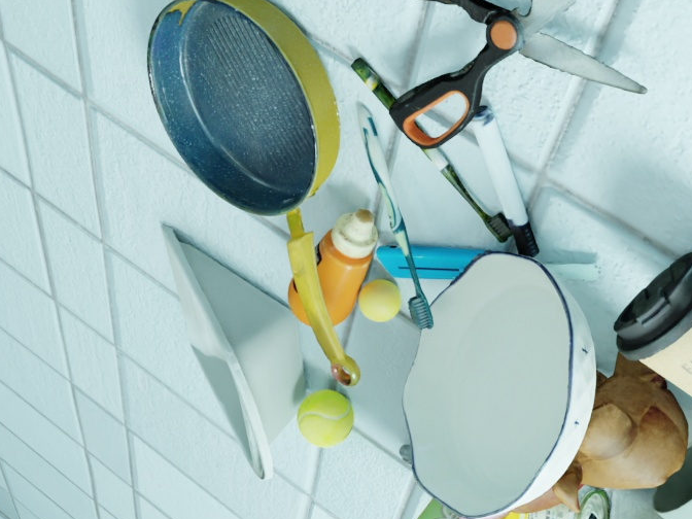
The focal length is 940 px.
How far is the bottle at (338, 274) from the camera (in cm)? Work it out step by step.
Edges: (373, 215), (299, 321)
True span across the view ≈ 12.0 cm
Span in pixels = √((373 − 299)² + (321 − 215)²) = 129 px
Distance from the camera = focal length × true span / span in pixels = 940 × 12.0 / 129 = 87.4 cm
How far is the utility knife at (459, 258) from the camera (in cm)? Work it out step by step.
Edges: (379, 262), (595, 264)
True span across the view ≈ 18.0 cm
Span in pixels = √((595 − 379)² + (264 − 262)²) = 216 px
Distance from the camera = focal length × true span / span in pixels = 940 × 18.0 / 216 = 78.3 cm
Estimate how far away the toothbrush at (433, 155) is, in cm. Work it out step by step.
Edges: (355, 57), (509, 239)
True span across the view ≈ 18.7 cm
Span in pixels = √((509 − 355)² + (239 − 57)²) = 238 px
Distance from the camera = focal length × true span / span in pixels = 940 × 18.7 / 238 = 73.9 cm
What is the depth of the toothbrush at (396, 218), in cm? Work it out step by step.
Edges: (358, 104), (426, 329)
True span across the view ≈ 19.2 cm
Span in pixels = √((426 − 358)² + (329 − 104)²) = 235 px
Distance from the camera = focal length × true span / span in pixels = 940 × 19.2 / 235 = 76.8 cm
